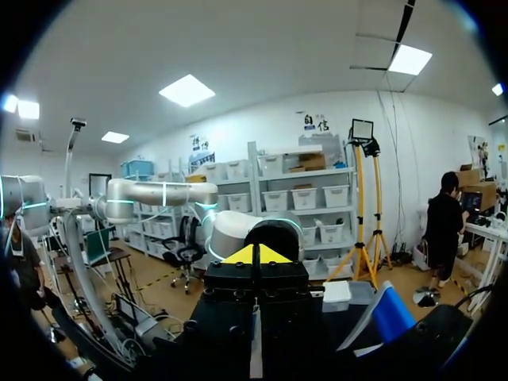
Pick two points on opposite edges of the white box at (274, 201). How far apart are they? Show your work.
Physical size ≈ 25.1 cm
Endpoints: (264, 202), (286, 200)
Apparent size = sqrt((286 - 264)^2 + (202 - 200)^2) = 22 px
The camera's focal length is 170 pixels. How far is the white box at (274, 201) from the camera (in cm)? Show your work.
Depth = focal length * physical size / apparent size = 170 * 25.1 / 22 = 194.0 cm
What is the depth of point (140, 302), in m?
1.220
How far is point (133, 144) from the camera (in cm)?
342.5
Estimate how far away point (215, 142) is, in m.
2.742
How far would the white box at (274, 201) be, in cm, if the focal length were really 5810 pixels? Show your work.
Depth = focal length * physical size / apparent size = 5810 * 25.1 / 22 = 6628.7 cm
